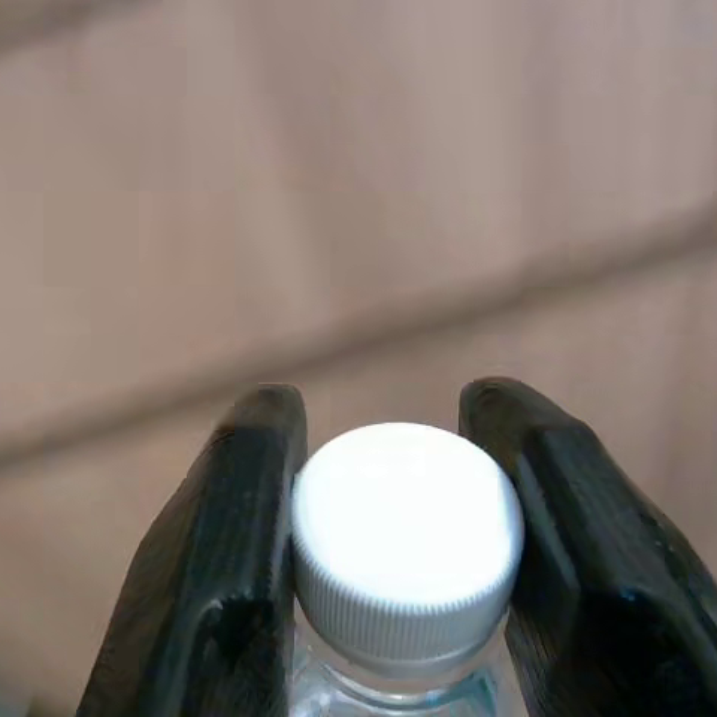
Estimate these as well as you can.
More than 3.8 cm wide: is that true of the white cap? Return a boolean. false
The white cap — depth? Roughly is fine. The z-distance from the camera to the white cap is 7 cm.
